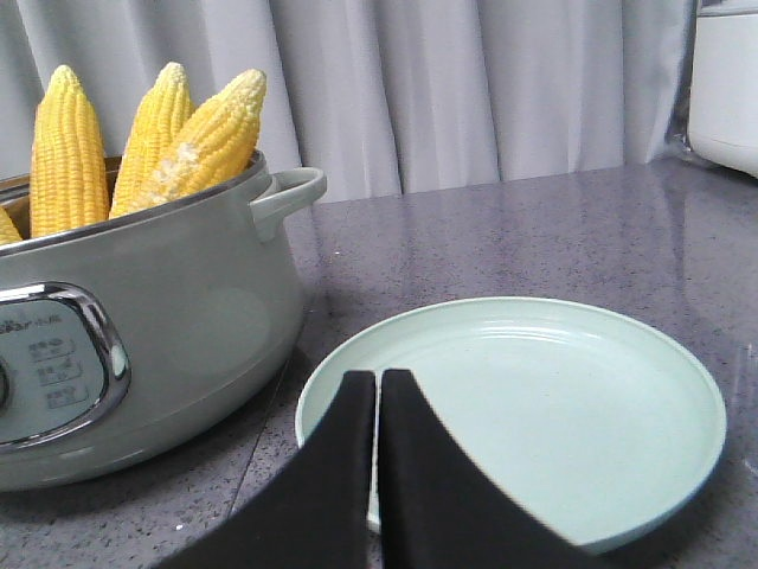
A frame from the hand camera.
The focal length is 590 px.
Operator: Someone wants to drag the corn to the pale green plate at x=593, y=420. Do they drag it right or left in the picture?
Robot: right
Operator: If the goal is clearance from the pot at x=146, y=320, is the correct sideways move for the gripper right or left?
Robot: right
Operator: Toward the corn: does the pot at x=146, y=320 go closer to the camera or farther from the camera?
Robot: farther
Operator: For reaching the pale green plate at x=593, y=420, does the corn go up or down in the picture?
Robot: down
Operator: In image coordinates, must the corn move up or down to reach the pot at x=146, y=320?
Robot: down
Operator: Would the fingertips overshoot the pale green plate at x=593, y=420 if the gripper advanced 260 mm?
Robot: Yep.
